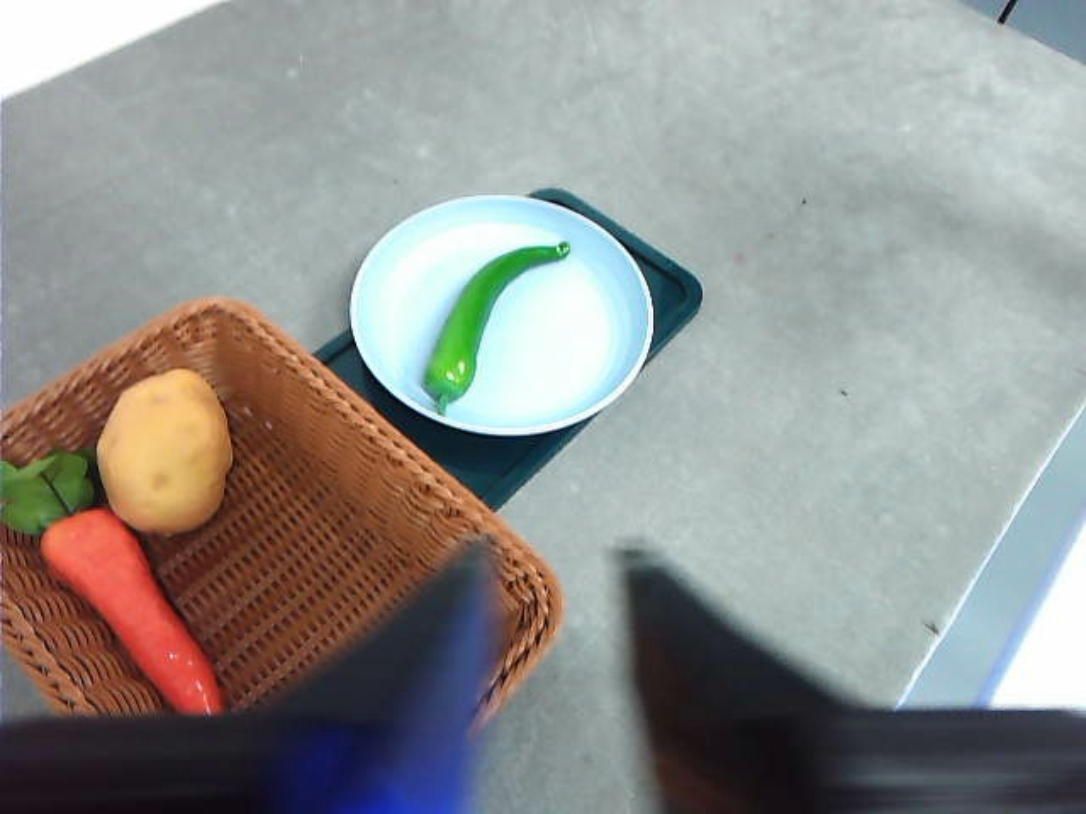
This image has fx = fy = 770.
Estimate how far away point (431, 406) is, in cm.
49.3
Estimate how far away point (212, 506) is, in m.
0.415
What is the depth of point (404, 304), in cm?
54.2
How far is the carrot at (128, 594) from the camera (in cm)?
39.3
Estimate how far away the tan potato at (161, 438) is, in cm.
41.5
